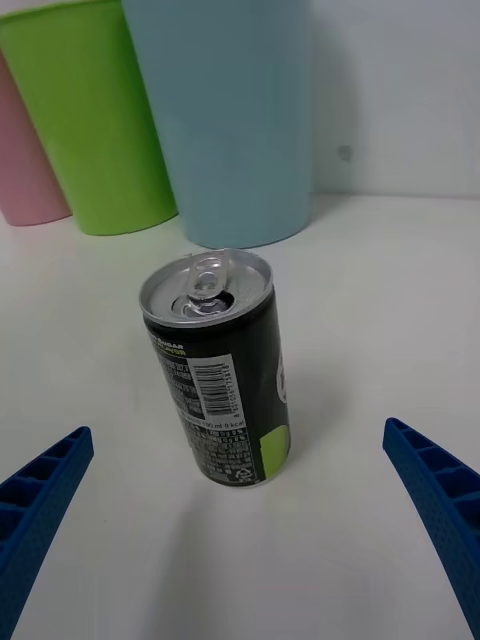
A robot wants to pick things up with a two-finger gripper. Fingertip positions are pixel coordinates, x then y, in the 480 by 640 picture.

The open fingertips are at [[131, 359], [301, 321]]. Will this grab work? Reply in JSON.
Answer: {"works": true}

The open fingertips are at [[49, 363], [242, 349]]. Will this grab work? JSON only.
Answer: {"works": false, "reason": "finger_hits_object"}

